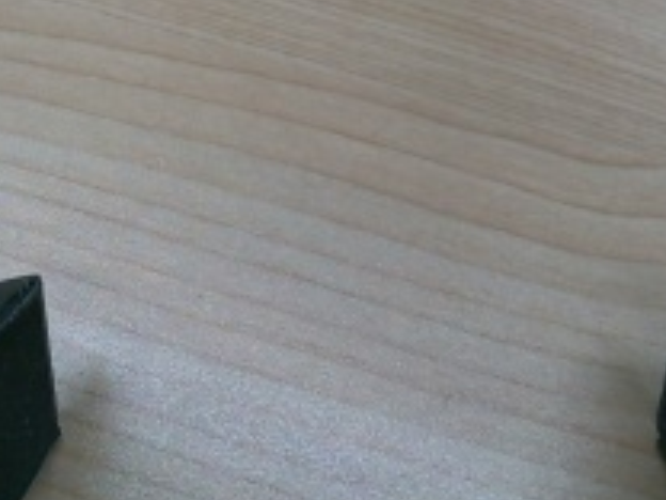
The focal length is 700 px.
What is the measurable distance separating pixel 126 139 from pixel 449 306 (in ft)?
0.207

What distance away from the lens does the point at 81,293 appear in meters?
0.108

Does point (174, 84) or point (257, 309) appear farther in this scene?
point (174, 84)

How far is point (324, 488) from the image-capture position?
0.314 ft

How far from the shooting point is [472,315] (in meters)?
0.109

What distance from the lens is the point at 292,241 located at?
0.374 feet

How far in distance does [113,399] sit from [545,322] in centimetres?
6.7

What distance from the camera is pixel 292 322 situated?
0.352 ft

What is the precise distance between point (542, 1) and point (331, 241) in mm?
71

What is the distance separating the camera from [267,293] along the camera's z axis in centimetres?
10.9

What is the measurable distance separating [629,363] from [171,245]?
0.074 meters

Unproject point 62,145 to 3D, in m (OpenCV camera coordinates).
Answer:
(-0.048, -0.018, 0.121)

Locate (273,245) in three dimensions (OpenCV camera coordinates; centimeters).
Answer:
(-1.0, -0.1, 11.3)

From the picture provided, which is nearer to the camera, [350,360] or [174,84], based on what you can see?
[350,360]

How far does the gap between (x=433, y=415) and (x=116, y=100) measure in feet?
0.258

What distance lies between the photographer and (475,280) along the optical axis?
0.112 m

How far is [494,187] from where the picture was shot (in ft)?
0.397

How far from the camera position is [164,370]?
102mm

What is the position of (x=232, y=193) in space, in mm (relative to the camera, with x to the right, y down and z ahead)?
(-17, -9, 118)

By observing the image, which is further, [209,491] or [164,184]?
[164,184]
